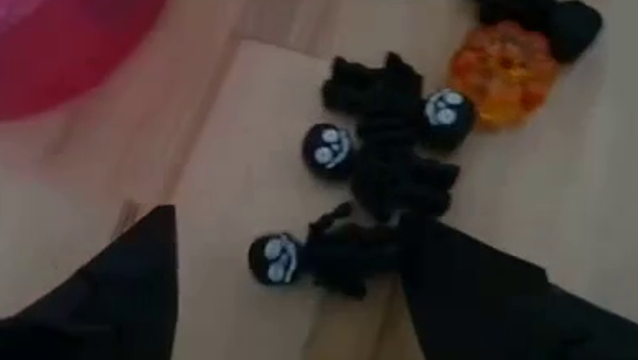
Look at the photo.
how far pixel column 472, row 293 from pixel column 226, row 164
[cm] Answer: 6.9 cm
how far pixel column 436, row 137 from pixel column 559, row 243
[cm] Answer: 3.5 cm
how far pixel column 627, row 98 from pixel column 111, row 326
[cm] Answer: 12.1 cm
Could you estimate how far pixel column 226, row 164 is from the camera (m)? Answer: 0.130 m
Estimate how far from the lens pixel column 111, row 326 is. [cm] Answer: 6.2 cm
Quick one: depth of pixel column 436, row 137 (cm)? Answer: 12.0 cm
